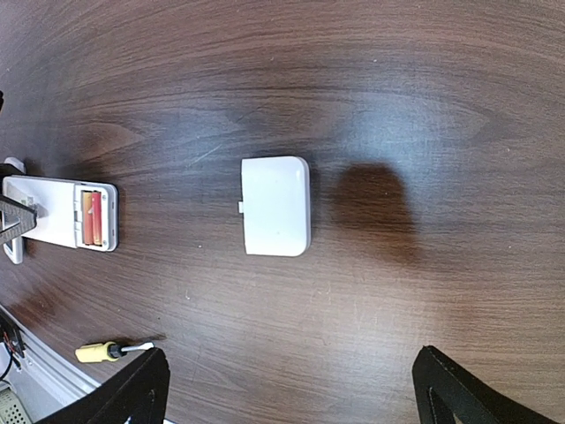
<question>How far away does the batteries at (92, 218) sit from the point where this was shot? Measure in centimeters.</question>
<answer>20 cm.</answer>
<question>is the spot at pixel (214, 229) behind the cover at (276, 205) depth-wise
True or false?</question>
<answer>True.</answer>
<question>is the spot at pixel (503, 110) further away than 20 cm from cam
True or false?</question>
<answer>False.</answer>
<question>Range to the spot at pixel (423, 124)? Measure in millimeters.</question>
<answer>142 mm.</answer>
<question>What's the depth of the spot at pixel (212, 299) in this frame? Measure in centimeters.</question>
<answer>19 cm.</answer>
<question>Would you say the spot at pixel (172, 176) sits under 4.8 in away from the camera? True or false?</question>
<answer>False.</answer>
